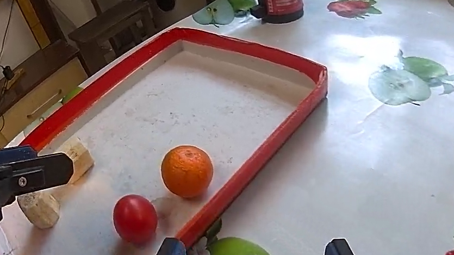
(1) I'm curious how wide the orange at (188, 169) is.
Solution: 1.4 in
(2) From where this photo was taken, how far away is the red tomato at (134, 216)?
Solution: 7.8 in
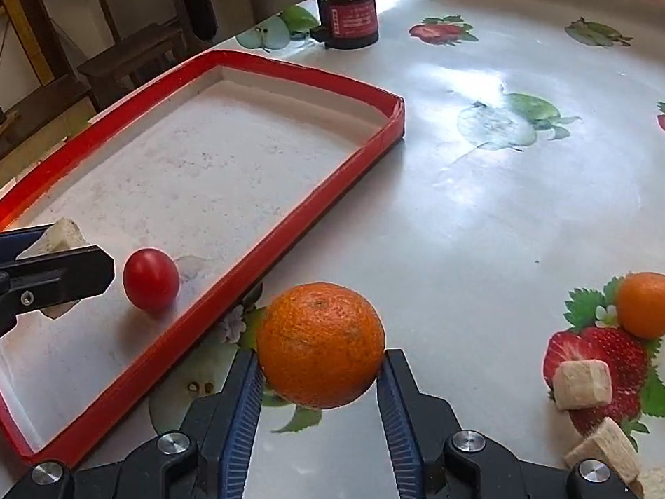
(3) From where this photo was taken, how far away is the red-rimmed white tray?
Solution: 11.2 in
